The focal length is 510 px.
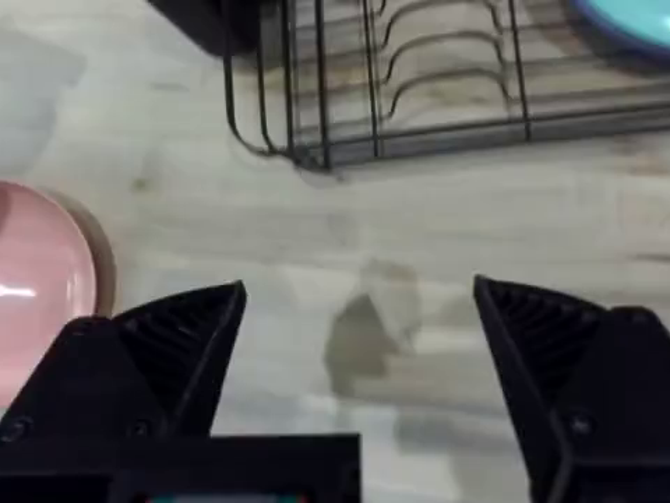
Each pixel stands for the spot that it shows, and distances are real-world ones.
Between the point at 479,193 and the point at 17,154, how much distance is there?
39.0 centimetres

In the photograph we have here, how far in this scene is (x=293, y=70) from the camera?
1.343 feet

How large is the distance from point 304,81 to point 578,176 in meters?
0.221

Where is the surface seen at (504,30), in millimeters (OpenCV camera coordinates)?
(130, -170, 384)

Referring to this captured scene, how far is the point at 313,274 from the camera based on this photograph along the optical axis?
39.0cm

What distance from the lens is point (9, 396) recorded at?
1.351 feet

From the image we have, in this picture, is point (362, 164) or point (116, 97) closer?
point (362, 164)

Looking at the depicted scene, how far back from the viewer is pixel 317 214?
395 millimetres

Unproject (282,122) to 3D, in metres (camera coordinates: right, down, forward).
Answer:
(-0.042, -0.104, 0.410)

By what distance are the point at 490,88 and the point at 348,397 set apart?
0.835 feet

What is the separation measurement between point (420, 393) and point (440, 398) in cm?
1.4

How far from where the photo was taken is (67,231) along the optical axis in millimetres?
422

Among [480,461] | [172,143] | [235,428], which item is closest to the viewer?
[480,461]

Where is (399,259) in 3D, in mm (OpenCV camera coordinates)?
(49, 6, 380)

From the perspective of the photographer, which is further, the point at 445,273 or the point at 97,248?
the point at 97,248

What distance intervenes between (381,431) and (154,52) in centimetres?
35.9

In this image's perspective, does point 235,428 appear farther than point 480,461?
Yes

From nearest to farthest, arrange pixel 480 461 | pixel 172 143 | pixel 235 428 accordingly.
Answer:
1. pixel 480 461
2. pixel 235 428
3. pixel 172 143

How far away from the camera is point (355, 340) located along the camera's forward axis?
0.379 m

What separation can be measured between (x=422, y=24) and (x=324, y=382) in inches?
11.26

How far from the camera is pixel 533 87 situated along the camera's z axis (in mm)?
375

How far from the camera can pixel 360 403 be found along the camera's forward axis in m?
0.372

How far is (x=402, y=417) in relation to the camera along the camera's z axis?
36.6 cm
